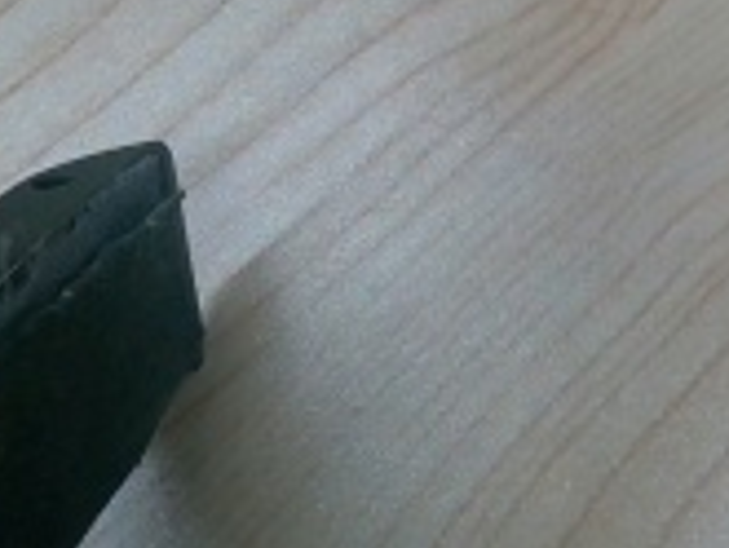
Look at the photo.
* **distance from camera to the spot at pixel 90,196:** 7.9cm
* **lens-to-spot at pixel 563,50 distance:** 10.7cm
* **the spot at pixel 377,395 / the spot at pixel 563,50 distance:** 4.4cm
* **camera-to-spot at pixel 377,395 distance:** 9.9cm
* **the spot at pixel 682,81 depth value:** 10.3cm
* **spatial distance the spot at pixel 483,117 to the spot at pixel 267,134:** 2.4cm
